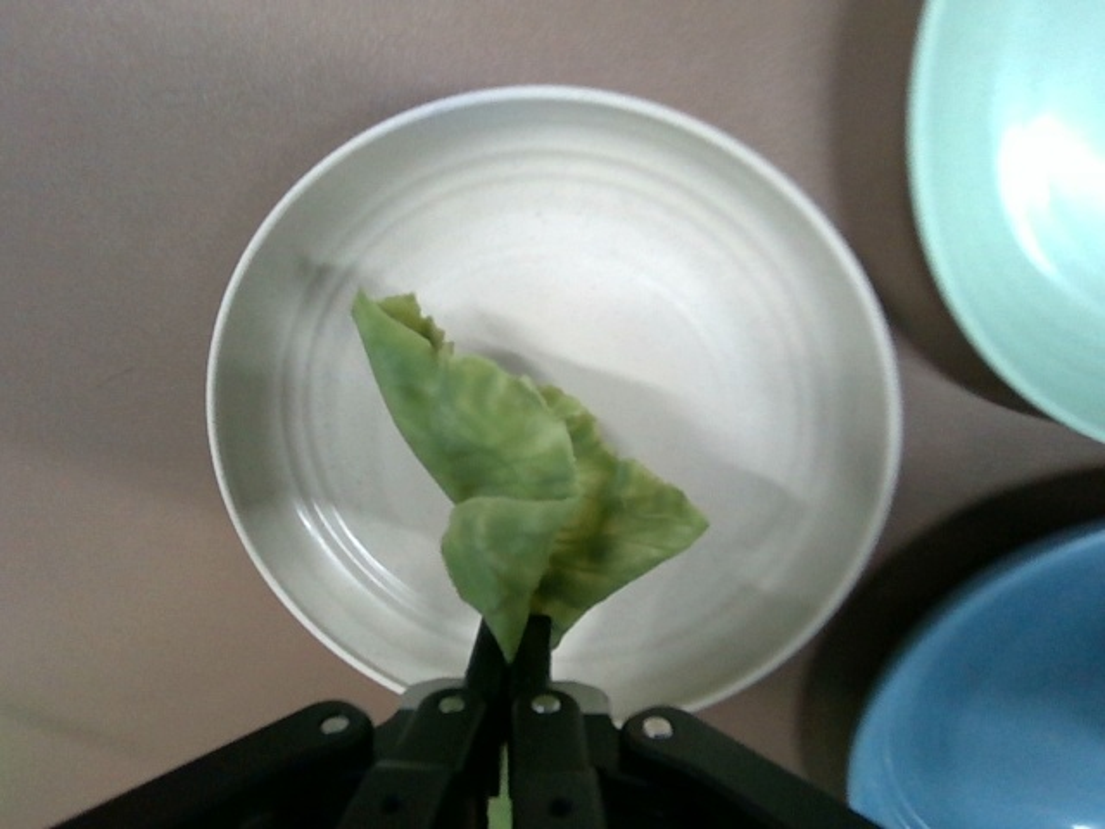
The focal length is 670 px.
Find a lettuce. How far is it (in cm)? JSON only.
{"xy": [558, 518], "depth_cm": 14.3}
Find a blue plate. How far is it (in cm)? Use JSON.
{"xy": [979, 734], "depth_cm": 22.6}
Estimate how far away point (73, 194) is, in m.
0.202
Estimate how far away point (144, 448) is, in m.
0.231
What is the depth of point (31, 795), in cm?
29.7
